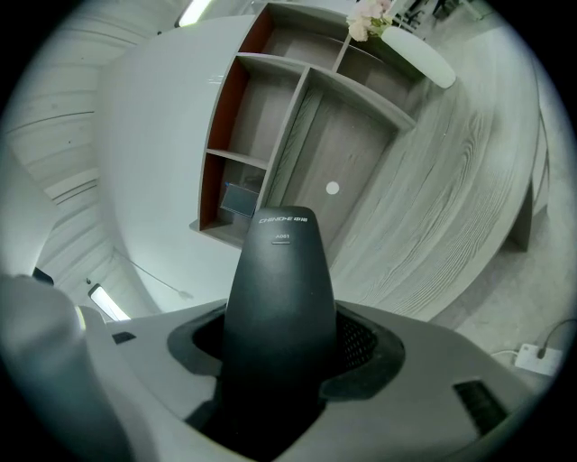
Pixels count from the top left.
Prompt: Quick one: depth of the telephone at pixel 279,288? Reply in plain English.
Response: I'd estimate 8.6 cm.

Prompt: Relative to the camera, is the surface at 340,261 farther off than the surface at 287,312? Answer yes or no.
Response: Yes

Prompt: So how far away from us is the surface at 207,208 in this picture? Reply in plain English.
Response: About 49.8 cm.

Prompt: What's the camera depth reading for the surface at 243,156? Reply in plain English.
Response: It's about 40.3 cm away.

Prompt: In terms of distance from the camera, by what margin does the surface at 379,268 exceed the surface at 249,307? Reply in plain English.
Response: By about 20.7 cm.

Prompt: How far away does the surface at 227,323 sit from the point where this was shot? Reply in plain English.
Response: About 7.2 cm.

Prompt: What's the distance between the telephone at pixel 279,288 and the surface at 243,156? Reply in plain English.
Response: approx 44.8 cm

